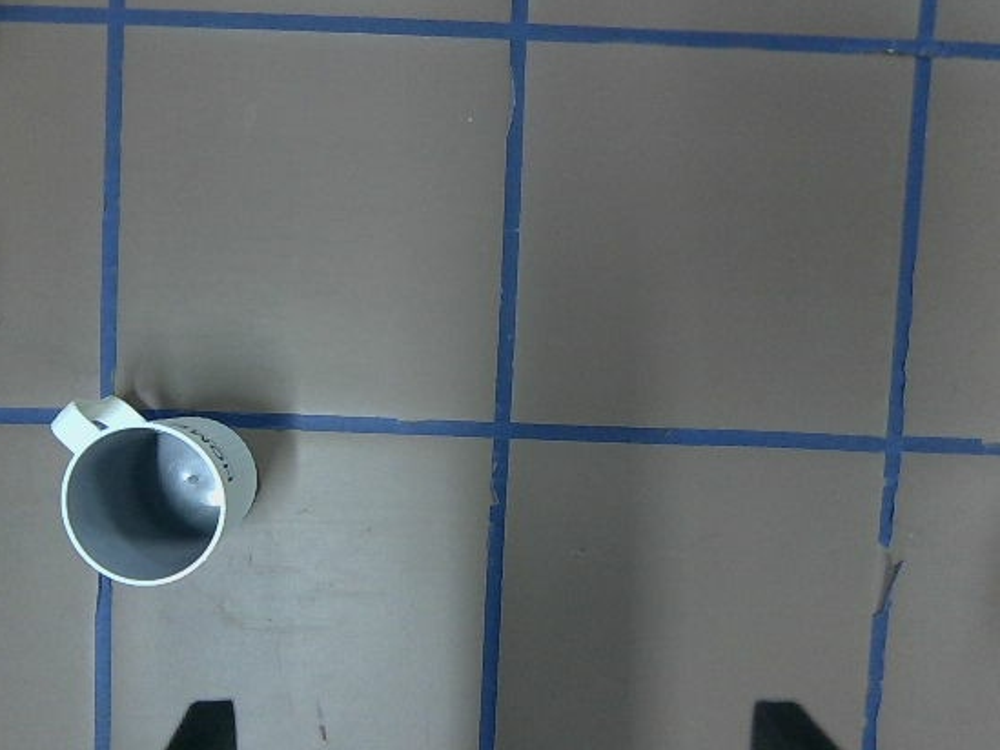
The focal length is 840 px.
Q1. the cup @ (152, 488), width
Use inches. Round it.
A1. 4 inches

